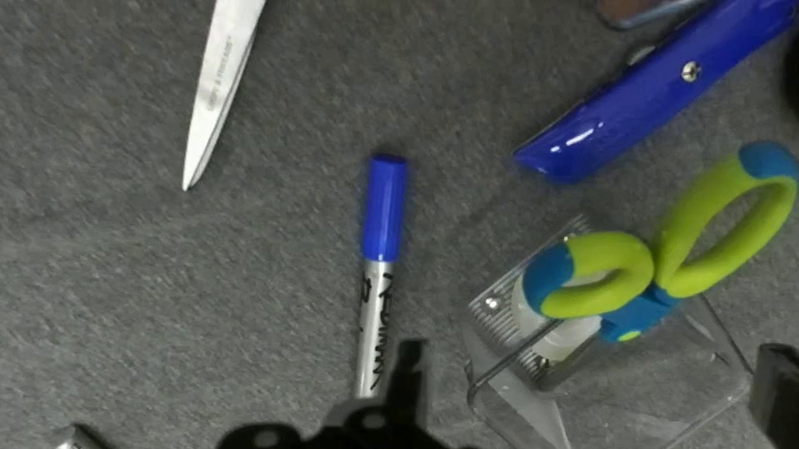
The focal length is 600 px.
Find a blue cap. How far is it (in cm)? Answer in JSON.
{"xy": [383, 210], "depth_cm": 26.0}
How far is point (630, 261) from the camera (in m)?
0.191
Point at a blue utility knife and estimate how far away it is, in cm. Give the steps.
Position in the image: (658, 91)
Edges: (641, 59), (681, 111)
Size in the image = sqrt((681 - 641)^2 + (111 - 59)^2) = 66 px
Actual size: about 3.0 cm
Depth = focal length * actual size / size in the image = 600 * 3.0 / 66 = 27.3 cm
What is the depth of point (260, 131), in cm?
24.7
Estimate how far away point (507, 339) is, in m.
0.327
